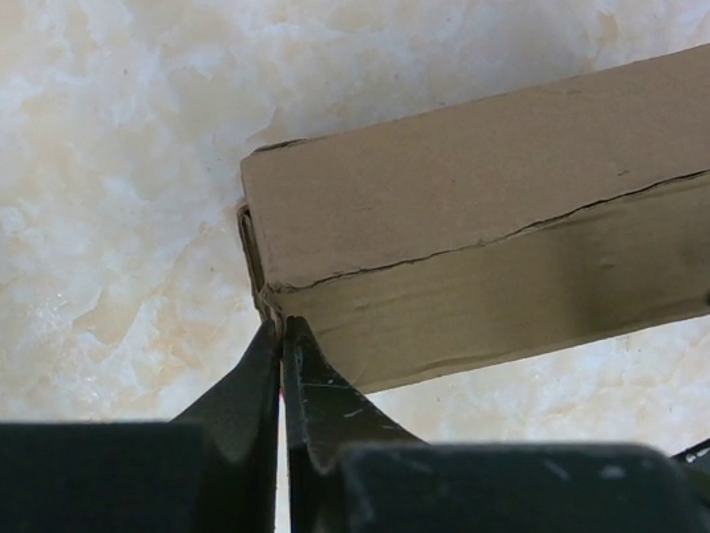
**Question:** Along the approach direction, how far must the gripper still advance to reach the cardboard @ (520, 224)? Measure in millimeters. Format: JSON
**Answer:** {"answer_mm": 30}

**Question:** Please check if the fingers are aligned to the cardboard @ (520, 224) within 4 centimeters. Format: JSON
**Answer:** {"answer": false}

